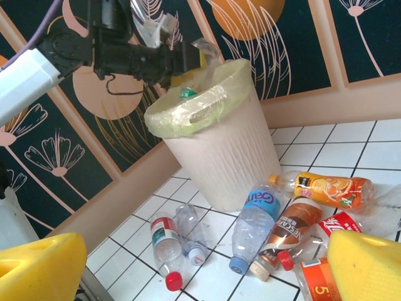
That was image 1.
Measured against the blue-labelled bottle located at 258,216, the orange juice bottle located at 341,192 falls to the right in the image.
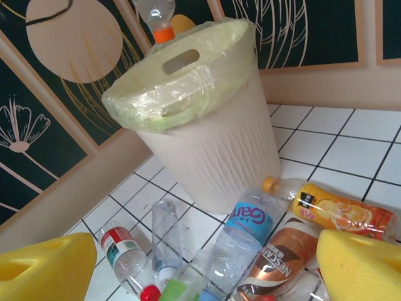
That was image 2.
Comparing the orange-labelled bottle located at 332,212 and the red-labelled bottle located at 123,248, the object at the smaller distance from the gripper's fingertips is the orange-labelled bottle.
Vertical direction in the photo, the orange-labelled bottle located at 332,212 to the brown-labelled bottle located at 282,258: down.
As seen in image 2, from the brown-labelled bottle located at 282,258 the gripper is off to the left.
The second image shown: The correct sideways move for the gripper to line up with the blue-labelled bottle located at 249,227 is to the right.
